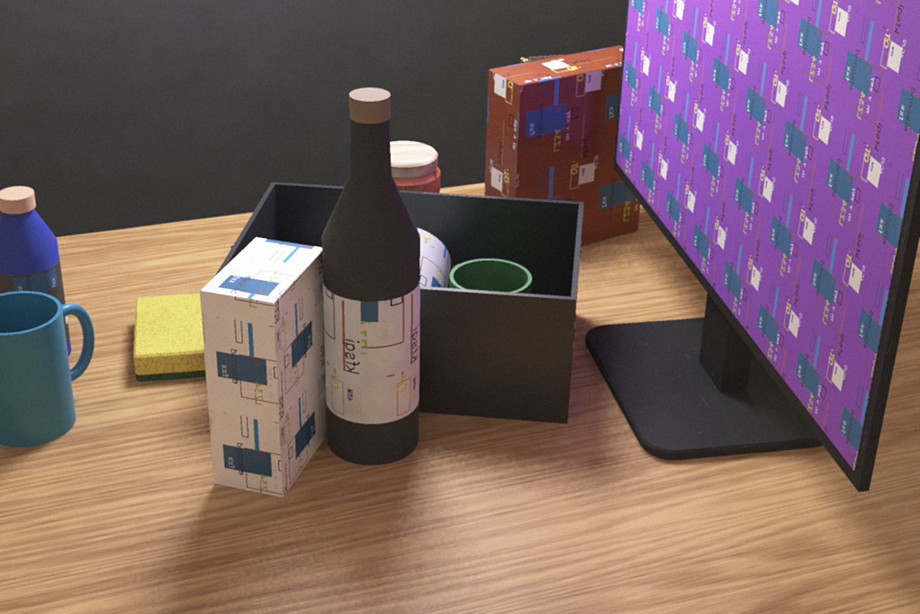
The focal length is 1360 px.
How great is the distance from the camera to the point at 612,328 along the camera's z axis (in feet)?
4.233

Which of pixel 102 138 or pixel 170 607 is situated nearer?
pixel 170 607

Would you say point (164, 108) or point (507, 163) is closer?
point (507, 163)

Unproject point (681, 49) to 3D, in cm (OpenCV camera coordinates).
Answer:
(19.6, -22.7, 120.1)

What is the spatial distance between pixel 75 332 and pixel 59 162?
0.517 m

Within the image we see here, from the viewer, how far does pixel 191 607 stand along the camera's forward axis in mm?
942

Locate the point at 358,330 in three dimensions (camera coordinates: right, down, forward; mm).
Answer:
(-78, 18, 1041)

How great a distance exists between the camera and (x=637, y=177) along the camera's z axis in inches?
53.00

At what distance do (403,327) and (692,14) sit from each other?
0.380 meters

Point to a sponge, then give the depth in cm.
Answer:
(168,338), 122.0 cm

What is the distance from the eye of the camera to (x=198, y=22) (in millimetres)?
1714

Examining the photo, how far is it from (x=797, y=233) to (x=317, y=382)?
0.392 metres

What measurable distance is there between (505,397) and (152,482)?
30.0 centimetres

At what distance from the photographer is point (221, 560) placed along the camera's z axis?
0.988 m

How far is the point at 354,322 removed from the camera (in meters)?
1.038

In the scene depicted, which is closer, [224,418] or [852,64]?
[852,64]

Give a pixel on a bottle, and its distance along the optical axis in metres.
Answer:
(371, 300), 1.028 metres

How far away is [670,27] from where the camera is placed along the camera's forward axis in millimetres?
1224

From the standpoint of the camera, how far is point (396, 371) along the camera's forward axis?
3.492 ft
